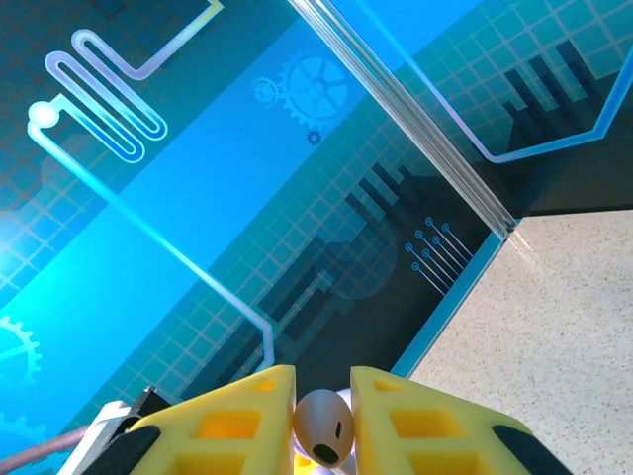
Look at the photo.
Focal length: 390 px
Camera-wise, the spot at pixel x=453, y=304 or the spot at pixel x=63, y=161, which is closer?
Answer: The spot at pixel x=63, y=161
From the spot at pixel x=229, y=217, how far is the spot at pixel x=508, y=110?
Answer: Approx. 0.509 m
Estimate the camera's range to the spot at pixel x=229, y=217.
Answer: Approx. 0.693 m
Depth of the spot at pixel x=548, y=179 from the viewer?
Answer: Approx. 0.693 m
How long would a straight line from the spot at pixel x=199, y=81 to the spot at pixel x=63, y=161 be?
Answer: Approx. 0.257 m
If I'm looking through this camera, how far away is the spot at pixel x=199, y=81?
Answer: Approx. 0.673 m
